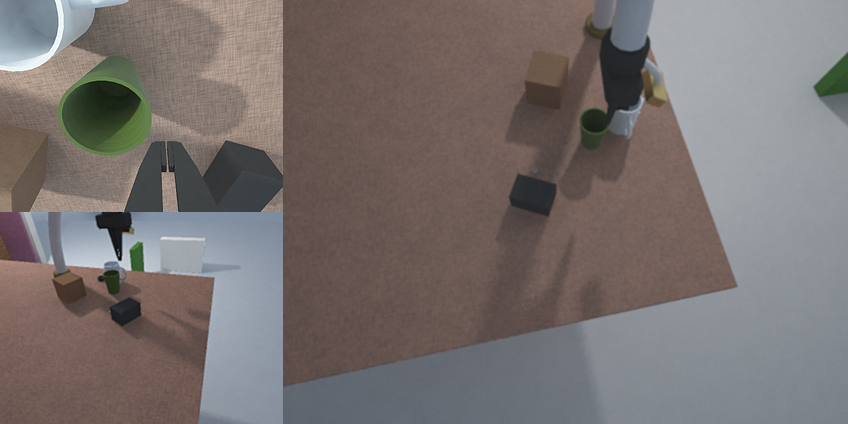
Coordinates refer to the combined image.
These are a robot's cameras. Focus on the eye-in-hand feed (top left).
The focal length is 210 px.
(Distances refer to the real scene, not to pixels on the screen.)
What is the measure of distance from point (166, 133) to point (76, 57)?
0.474 ft

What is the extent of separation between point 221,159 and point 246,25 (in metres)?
0.169

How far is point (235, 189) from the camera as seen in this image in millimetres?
247

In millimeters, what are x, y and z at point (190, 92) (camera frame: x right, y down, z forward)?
(58, -16, 246)

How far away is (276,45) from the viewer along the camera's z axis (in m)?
0.219

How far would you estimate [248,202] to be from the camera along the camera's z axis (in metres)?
0.259

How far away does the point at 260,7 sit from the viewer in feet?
0.660

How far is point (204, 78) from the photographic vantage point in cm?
23.8

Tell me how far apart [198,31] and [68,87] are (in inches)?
6.11

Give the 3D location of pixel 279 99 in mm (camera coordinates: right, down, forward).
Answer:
(167, -8, 251)

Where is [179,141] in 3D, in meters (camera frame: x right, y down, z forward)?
(0.051, 0.047, 0.282)

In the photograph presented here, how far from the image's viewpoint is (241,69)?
0.232 meters

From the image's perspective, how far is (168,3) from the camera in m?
0.200

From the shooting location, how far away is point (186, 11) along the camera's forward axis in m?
0.203

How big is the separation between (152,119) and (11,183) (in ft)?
0.524

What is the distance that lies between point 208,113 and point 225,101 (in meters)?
0.025

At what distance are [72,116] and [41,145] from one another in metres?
0.108

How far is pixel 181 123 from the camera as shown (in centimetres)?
26.8
